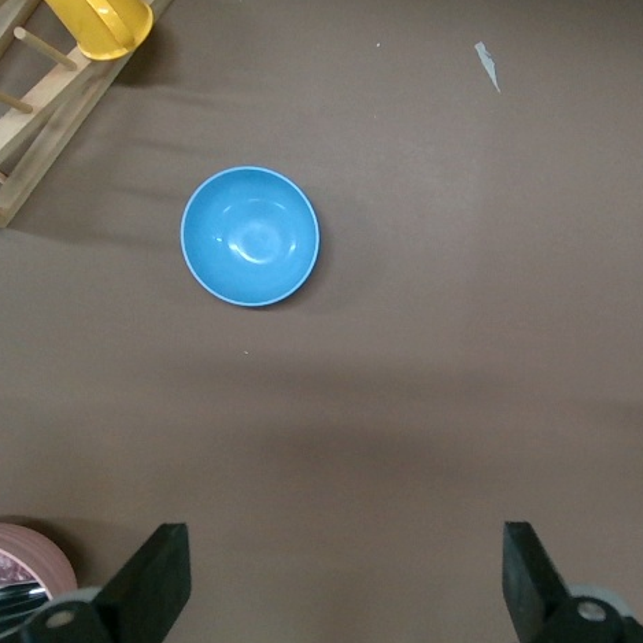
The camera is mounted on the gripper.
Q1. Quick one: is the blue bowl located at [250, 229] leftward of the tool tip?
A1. yes

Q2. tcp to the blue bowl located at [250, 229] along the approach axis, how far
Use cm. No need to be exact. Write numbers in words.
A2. forty centimetres

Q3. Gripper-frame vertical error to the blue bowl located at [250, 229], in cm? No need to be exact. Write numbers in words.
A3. up by thirteen centimetres

